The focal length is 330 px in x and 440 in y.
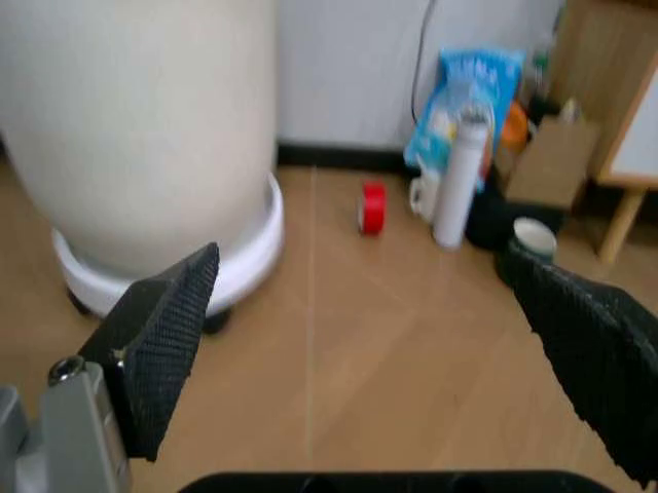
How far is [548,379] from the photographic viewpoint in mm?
571

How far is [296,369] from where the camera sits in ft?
1.797

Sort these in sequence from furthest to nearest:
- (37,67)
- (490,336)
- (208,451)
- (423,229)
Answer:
(423,229) → (490,336) → (208,451) → (37,67)

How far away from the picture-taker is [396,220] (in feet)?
2.760

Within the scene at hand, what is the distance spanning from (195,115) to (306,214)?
0.447 meters

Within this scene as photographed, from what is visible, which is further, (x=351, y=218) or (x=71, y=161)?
(x=351, y=218)

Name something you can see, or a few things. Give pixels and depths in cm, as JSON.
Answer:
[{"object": "white thermos bottle", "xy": [452, 180], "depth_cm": 71.6}, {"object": "big white plant pot", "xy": [135, 123], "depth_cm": 37.7}, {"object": "red tape roll", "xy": [372, 207], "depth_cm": 73.8}]

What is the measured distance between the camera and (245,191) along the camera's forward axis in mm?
503

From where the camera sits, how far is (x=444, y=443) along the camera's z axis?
19.15 inches

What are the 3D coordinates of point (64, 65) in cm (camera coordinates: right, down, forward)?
(-27.2, -14.2, 34.0)

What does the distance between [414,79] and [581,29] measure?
368 millimetres

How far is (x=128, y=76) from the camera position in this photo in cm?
35.4

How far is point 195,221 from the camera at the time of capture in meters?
0.464

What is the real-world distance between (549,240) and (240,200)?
607mm

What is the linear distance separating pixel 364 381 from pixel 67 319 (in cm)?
51.7

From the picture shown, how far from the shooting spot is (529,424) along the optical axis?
1.685 ft

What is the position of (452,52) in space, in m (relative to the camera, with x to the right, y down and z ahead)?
(0.314, -0.368, 0.830)

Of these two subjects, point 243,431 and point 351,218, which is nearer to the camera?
point 243,431
